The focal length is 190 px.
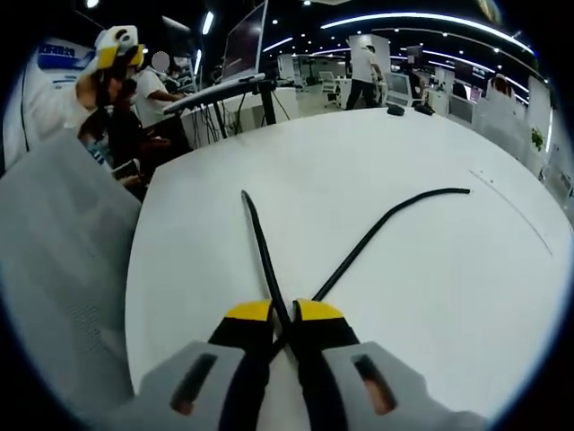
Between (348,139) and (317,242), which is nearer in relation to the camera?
(317,242)

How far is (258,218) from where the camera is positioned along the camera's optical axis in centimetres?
20.4

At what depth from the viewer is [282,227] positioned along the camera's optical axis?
0.622ft

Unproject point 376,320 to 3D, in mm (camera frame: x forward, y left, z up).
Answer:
(109, -64, -73)

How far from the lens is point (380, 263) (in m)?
0.142

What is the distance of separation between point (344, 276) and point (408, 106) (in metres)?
2.748

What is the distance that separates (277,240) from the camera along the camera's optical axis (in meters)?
0.178

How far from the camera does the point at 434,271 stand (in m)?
0.123

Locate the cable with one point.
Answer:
(265, 256)

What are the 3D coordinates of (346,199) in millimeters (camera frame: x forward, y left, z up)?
(209, -69, 19)

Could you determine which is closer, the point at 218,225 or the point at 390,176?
the point at 218,225

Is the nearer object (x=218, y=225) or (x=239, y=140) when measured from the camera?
(x=218, y=225)

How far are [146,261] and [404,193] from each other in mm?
325

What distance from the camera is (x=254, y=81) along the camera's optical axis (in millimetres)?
372

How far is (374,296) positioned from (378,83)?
3.734 metres

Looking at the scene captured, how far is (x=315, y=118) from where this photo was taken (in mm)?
502

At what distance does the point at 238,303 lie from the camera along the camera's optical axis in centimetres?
13.3

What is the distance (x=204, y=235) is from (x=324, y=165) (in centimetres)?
19.3
